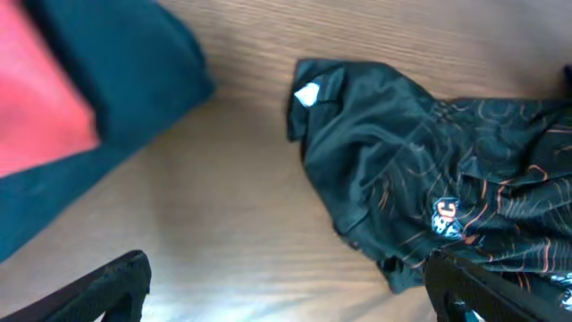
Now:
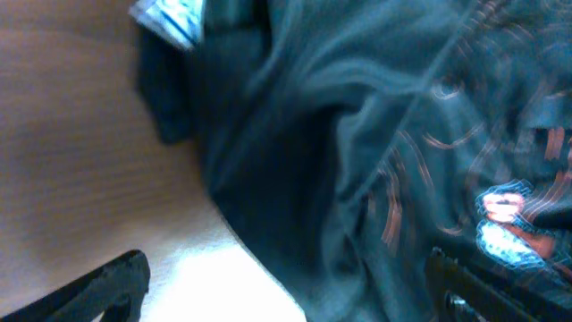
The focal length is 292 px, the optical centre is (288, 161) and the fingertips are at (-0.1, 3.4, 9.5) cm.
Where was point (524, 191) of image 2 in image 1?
[456, 204]
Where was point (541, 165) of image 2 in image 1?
[472, 199]
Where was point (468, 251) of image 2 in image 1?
[425, 228]
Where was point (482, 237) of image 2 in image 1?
[434, 223]
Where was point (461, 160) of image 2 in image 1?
[424, 183]
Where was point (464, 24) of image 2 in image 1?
[429, 117]
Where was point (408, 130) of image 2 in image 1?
[397, 161]
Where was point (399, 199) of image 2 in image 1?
[388, 191]
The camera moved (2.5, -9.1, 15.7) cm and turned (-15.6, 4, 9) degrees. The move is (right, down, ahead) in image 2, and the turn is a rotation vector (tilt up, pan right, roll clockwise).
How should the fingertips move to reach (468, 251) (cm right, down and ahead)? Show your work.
In image 1: (425, 228)
Lens distortion: small
With the camera's turn undone = (425, 228) rotated by (15.6, -4, -9) degrees = (401, 127)
Shift in y = 127 - 251 = -124 px
Pixels from centre = 127 - 161 = -34 px
Depth = (focal length * move down - pixels from centre * move ahead) / shift = (292 * (-9.1) - (-34) * 15.7) / (-124) = (-2657.2 - (-533.8)) / (-124) = -2123.4 / (-124) = 17.1 cm
Right of the camera ≈ 10.7 cm
Down from the camera ≈ 5.4 cm
Offset = (right, down, depth) - fingertips = (10.7, 5.4, 17.1) - (-0.1, 3.4, 9.5) = (10.8, 2.0, 7.6) cm
Between the fingers? no
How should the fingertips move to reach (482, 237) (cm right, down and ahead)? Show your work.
In image 1: (434, 223)
Lens distortion: small
With the camera's turn undone = (434, 223) rotated by (15.6, -4, -9) degrees = (409, 121)
Shift in y = 121 - 237 = -116 px
Pixels from centre = 121 - 161 = -40 px
Depth = (focal length * move down - pixels from centre * move ahead) / shift = (292 * (-9.1) - (-40) * 15.7) / (-116) = (-2657.2 - (-628)) / (-116) = -2029.2 / (-116) = 17.5 cm
Right of the camera ≈ 11.8 cm
Down from the camera ≈ 4.6 cm
Offset = (right, down, depth) - fingertips = (11.8, 4.6, 17.5) - (-0.1, 3.4, 9.5) = (11.9, 1.2, 8.0) cm
Between the fingers? no
